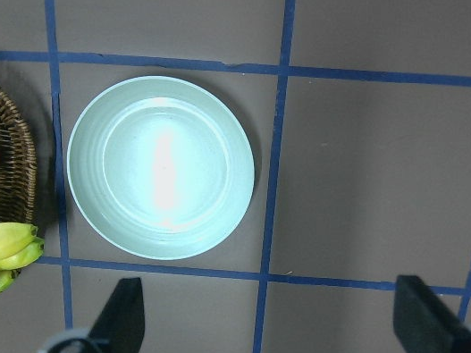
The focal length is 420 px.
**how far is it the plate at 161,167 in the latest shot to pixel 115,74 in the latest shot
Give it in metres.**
0.107 metres

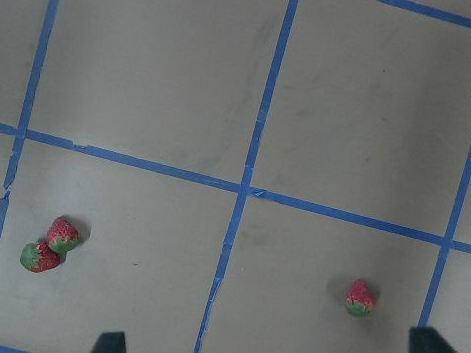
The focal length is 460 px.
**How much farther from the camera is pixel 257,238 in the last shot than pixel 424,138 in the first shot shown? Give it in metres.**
0.074 metres

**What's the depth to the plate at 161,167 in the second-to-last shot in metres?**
0.453 metres

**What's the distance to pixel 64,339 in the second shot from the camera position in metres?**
0.508 metres

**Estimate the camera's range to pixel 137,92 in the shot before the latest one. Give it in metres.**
0.423 metres

